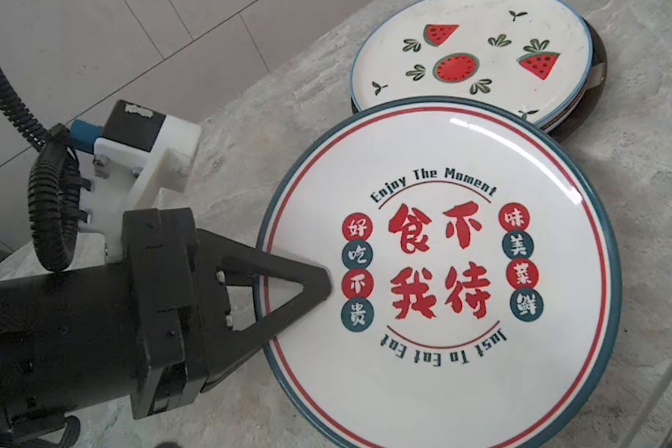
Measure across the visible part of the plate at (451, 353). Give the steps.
True size: about 15.7 cm
Edge pixels: (332, 294), (619, 273)
Apparent size = sqrt((619 - 332)^2 + (294 - 273)^2) = 288 px
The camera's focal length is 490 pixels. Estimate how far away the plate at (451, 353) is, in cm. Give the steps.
Depth = focal length * true size / apparent size = 490 * 15.7 / 288 = 26.7 cm
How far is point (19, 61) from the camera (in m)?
0.453
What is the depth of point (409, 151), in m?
0.310
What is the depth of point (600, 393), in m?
0.282
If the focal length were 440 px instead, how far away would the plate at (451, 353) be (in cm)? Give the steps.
Depth = focal length * true size / apparent size = 440 * 15.7 / 288 = 24.0 cm
